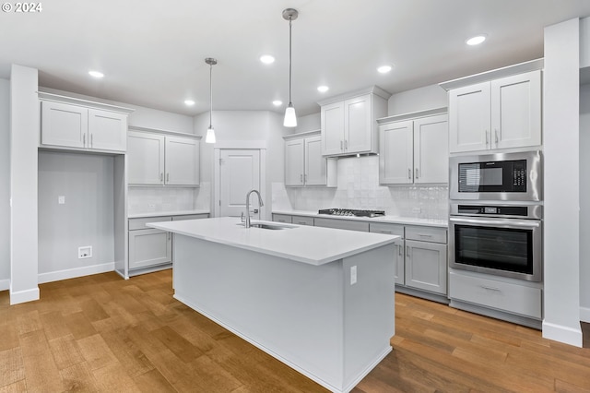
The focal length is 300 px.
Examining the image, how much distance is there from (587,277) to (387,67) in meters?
2.92

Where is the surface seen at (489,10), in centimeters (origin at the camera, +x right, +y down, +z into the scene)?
(152, -145, 237)

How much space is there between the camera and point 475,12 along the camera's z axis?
240 centimetres

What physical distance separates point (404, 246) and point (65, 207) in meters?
4.69

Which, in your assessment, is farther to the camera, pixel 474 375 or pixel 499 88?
pixel 499 88

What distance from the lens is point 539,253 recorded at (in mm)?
2715

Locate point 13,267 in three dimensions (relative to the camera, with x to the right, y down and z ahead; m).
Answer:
(-3.19, 0.81, 3.44)

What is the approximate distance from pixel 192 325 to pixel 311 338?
54.6 inches

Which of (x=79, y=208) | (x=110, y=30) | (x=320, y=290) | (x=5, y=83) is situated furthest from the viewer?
(x=79, y=208)

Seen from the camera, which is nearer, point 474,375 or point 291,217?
point 474,375

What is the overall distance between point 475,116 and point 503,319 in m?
2.03

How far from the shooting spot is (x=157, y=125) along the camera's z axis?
533 cm

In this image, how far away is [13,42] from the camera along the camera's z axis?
9.45ft

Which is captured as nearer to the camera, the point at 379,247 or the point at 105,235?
the point at 379,247

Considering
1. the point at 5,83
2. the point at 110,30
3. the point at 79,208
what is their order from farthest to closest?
the point at 79,208, the point at 5,83, the point at 110,30

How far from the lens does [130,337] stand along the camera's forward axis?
266 centimetres

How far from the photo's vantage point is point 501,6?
2.33 m

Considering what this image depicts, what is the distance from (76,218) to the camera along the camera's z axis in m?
4.47

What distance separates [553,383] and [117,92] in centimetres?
562

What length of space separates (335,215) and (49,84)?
4.23 m

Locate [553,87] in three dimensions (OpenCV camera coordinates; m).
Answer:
(2.20, -0.93, 2.59)

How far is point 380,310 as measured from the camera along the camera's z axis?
2295 millimetres

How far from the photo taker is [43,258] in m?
4.21
